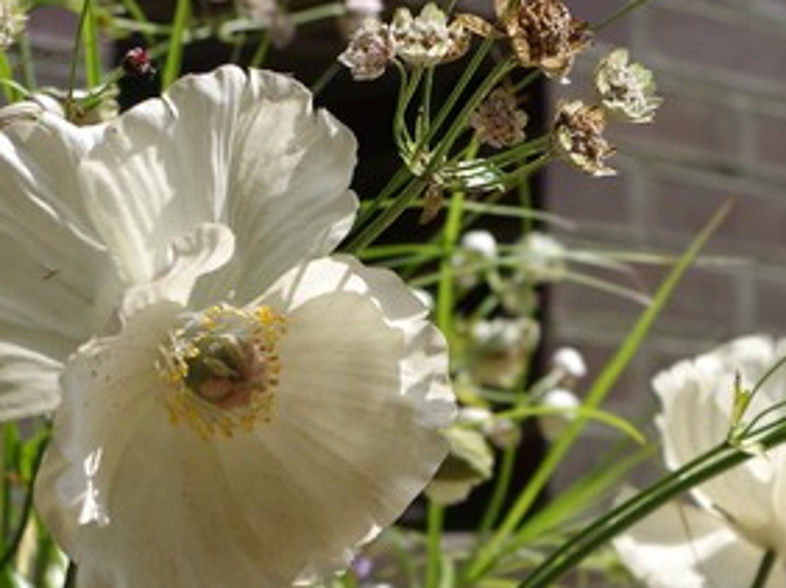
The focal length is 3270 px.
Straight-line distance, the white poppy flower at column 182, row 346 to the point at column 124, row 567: 4.5 cm.
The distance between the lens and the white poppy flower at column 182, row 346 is 63.9 cm.
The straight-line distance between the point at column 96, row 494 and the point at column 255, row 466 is 3.7 cm.
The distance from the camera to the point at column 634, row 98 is 64.4 cm.
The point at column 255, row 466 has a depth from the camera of 65.4 cm.
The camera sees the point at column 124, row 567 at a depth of 63.8 cm.
